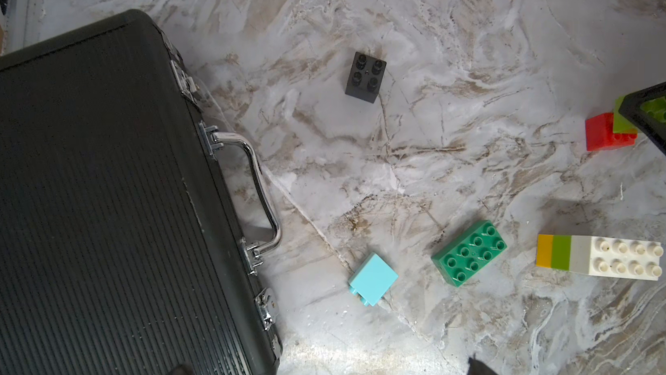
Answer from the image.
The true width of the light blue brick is 34 mm.
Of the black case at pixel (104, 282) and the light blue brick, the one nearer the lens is the black case.
